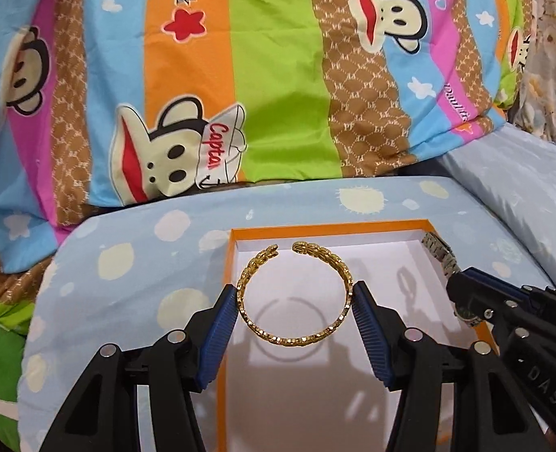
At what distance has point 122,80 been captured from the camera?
0.252 m

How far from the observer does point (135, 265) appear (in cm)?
23.4

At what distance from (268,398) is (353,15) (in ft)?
1.805

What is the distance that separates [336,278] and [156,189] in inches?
10.75

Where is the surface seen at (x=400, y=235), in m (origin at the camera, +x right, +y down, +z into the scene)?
(0.131, 0.011, 0.244)

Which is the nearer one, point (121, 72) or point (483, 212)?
point (121, 72)

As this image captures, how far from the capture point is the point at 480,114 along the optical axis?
428 mm

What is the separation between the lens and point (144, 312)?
0.636 ft

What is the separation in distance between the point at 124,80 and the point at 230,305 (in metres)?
0.339

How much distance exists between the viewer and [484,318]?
0.090 m

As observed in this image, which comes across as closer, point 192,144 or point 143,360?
point 143,360

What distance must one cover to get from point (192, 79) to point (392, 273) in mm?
353

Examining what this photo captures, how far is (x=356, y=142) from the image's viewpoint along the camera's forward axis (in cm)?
36.8

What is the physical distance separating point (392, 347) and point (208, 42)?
408mm

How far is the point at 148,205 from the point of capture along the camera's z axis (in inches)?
12.21

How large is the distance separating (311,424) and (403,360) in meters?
0.114

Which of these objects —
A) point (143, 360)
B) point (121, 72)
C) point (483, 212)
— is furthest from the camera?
point (483, 212)

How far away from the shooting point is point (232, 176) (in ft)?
1.118

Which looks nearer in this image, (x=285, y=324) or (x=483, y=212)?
(x=285, y=324)

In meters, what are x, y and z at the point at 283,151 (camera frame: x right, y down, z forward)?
(0.007, -0.110, 0.356)

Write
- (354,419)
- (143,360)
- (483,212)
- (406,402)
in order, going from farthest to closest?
1. (483,212)
2. (354,419)
3. (143,360)
4. (406,402)

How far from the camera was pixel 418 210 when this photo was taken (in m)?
0.295

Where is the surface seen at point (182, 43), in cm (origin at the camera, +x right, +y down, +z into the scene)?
(-14.5, -26.4, 27.3)
